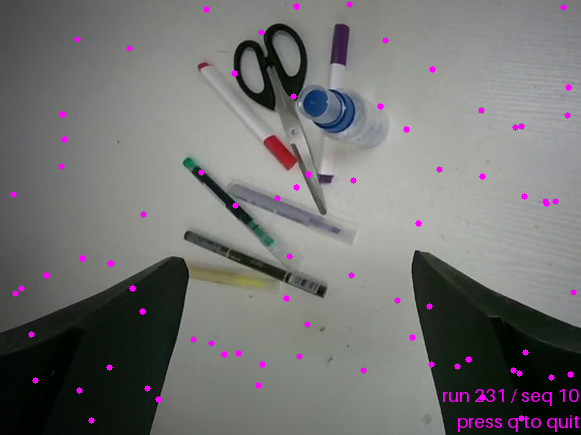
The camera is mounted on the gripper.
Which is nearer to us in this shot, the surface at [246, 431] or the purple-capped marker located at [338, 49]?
the purple-capped marker located at [338, 49]
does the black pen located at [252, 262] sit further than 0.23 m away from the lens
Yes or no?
yes
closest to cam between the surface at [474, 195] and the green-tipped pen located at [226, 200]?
the surface at [474, 195]
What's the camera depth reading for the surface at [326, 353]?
0.363 m
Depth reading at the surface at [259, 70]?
0.357 m
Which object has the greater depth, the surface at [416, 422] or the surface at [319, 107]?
the surface at [416, 422]
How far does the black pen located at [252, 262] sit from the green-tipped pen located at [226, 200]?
0.058 m
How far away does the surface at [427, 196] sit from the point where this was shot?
0.316 m
